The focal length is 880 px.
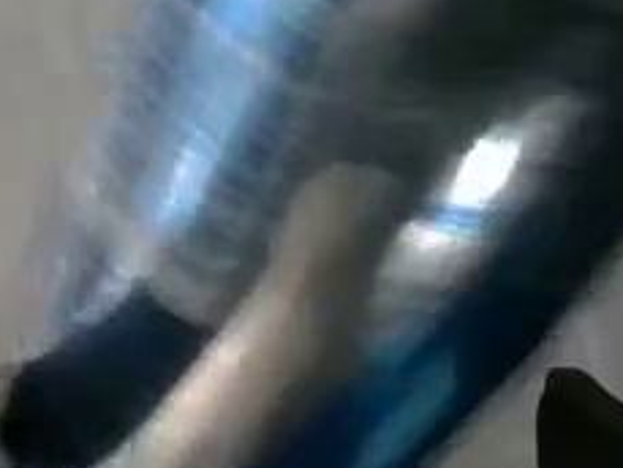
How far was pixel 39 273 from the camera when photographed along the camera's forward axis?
0.141m

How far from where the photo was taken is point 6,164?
12.6cm

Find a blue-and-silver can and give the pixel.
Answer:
[395,235]

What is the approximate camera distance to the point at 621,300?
14.4cm

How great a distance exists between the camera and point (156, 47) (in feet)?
0.371
